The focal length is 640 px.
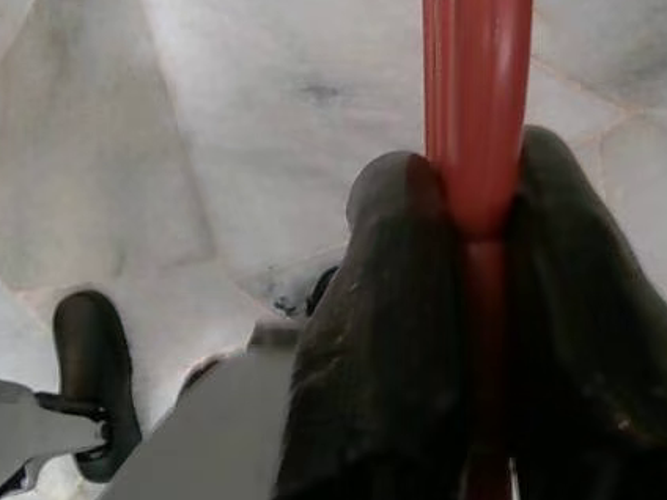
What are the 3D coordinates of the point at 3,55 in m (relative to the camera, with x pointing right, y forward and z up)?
(-0.323, 0.634, 0.191)

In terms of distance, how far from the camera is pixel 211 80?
62.1 cm

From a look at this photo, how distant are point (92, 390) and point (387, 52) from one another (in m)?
0.425

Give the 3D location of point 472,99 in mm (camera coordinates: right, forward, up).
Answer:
(15, 67, 16)

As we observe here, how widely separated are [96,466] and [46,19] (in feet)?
1.425

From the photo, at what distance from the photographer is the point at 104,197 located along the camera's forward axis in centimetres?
64.1

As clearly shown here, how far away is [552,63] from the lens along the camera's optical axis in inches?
23.23

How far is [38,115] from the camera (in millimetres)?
637

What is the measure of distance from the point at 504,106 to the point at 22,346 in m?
0.688

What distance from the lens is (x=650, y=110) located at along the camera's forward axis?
0.590 metres

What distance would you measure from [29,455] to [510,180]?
0.510 metres

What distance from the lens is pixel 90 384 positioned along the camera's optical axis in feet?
2.057

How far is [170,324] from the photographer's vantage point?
2.130ft

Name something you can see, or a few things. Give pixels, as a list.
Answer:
- thin red plastic hanger [472, 18]

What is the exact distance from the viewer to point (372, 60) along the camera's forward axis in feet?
1.980
